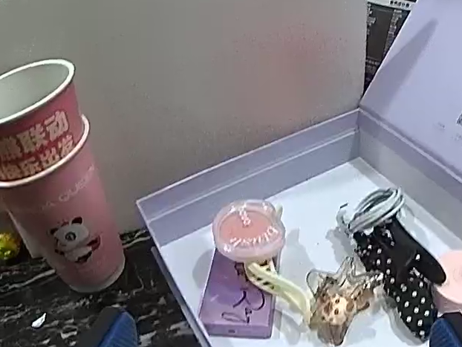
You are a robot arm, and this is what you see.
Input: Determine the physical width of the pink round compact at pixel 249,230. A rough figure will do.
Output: 5 centimeters
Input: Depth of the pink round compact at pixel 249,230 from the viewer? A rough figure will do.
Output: 32 centimeters.
